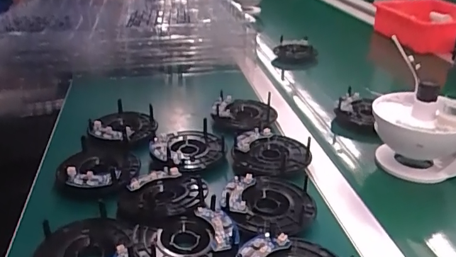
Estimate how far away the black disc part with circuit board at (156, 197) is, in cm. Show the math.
Opposite edges: (116, 214), (208, 188)
Actual span ≈ 10.5 cm
Span in pixels = √((208 - 116)² + (214 - 188)²) = 96 px
Focal length ≈ 430 px
Distance from the camera = focal length × actual span / span in pixels = 430 × 10.5 / 96 = 47.0 cm
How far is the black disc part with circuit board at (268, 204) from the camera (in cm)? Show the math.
Opposite edges: (219, 204), (315, 204)
Actual span ≈ 10.4 cm
Span in pixels = 315 - 219 = 96 px
Distance from the camera = focal length × actual span / span in pixels = 430 × 10.4 / 96 = 46.6 cm
